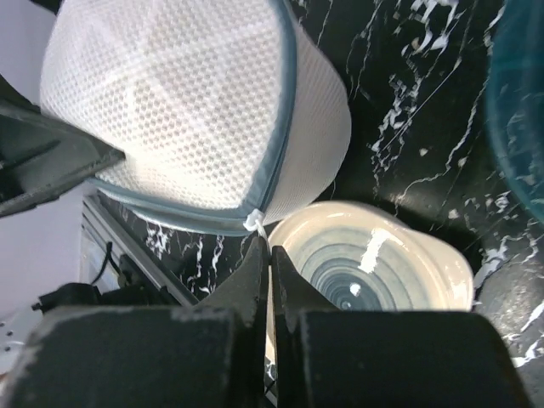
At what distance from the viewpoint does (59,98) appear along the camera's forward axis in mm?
183

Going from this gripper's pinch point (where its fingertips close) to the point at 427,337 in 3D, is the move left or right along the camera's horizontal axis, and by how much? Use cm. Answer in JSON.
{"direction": "right", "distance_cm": 1.6}

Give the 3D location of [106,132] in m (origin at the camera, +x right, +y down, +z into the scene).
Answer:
(-0.092, -0.041, 0.179)

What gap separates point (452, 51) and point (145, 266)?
20.00 inches

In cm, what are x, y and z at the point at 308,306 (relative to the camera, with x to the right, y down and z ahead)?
(0.8, 2.3, 7.8)

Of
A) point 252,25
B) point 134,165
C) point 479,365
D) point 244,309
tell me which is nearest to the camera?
point 479,365

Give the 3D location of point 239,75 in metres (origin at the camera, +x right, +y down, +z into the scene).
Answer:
(-0.018, -0.065, 0.162)

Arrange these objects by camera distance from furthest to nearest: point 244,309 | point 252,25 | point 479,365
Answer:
point 252,25
point 244,309
point 479,365

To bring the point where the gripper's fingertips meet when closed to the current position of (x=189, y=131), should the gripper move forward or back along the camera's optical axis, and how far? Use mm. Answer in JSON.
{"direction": "forward", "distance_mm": 20}

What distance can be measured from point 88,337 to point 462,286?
0.734 feet

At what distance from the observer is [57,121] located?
0.616ft

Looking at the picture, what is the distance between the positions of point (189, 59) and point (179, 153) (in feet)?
0.153

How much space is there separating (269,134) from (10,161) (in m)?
0.149

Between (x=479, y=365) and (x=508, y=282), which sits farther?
(x=508, y=282)

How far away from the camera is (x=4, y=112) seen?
179mm

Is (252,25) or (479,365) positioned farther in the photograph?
(252,25)

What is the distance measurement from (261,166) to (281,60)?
0.171 ft

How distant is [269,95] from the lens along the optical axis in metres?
0.164

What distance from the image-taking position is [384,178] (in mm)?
261

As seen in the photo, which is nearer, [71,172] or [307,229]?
[71,172]

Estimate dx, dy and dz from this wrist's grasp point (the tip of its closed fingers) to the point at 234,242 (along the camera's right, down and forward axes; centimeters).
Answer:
(-4.7, 2.2, 24.5)

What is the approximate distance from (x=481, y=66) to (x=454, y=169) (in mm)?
67

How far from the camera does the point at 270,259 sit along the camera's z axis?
0.393 feet

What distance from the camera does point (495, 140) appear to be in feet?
0.459

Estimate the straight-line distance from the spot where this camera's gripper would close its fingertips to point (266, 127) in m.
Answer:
0.061

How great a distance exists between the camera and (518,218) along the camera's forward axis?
205 mm

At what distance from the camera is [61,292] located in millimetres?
457
